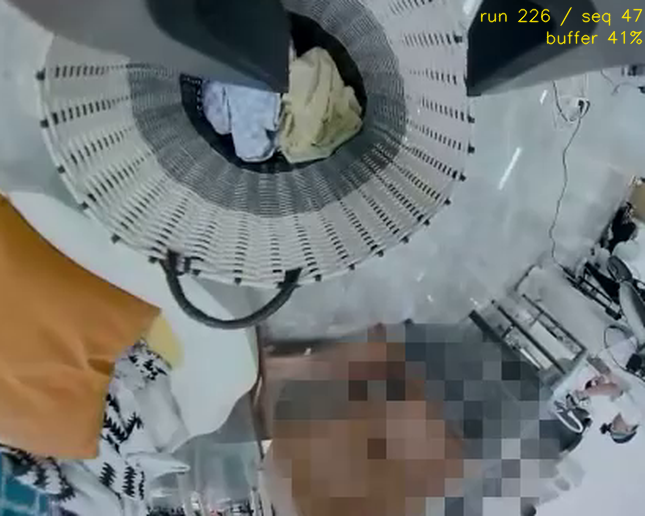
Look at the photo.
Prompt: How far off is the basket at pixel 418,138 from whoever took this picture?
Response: Measured from the camera, the basket at pixel 418,138 is 30.9 centimeters away.

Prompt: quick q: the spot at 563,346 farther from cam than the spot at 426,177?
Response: yes

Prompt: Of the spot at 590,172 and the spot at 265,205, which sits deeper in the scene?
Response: Of the spot at 590,172 and the spot at 265,205, the more remote from the camera is the spot at 590,172.

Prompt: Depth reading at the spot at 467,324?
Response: The depth at the spot at 467,324 is 158.9 centimeters.

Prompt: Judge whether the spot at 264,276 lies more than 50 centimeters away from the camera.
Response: no

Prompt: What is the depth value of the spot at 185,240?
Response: The spot at 185,240 sits 27.2 centimeters from the camera.

